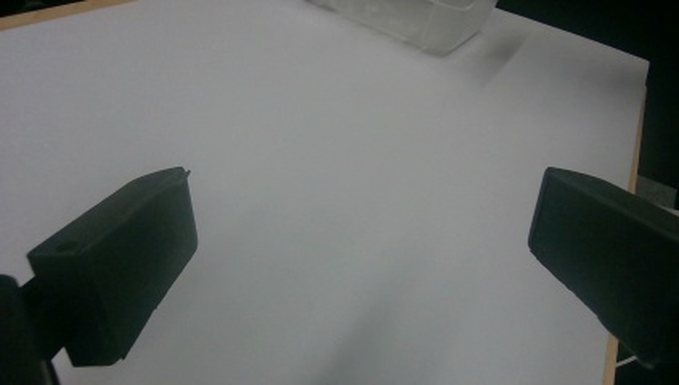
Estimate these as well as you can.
In this image, the depth of the tub at (418, 16) is roughly 37 centimeters.
Measured in 3D, the distance from the surface at (353, 93) to the tub at (418, 16) is 14 centimeters.
Looking at the surface at (353, 93) and the surface at (20, 276), the one further back is the surface at (353, 93).
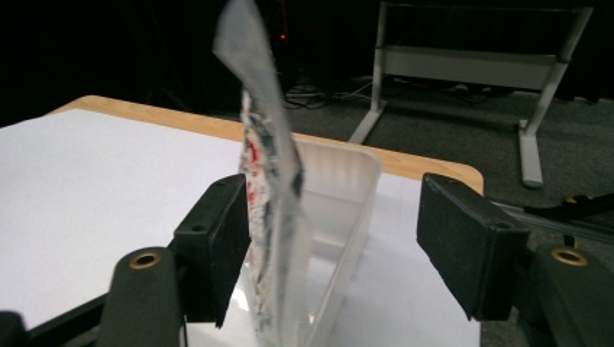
In this image, the depth of the container at (348, 210) is roughly 28 centimeters.
Measured in 3D, the distance from the surface at (81, 106) to the surface at (45, 288) is 46 centimeters.
Looking at the surface at (579, 311) and the surface at (31, 191), the one further back is the surface at (31, 191).
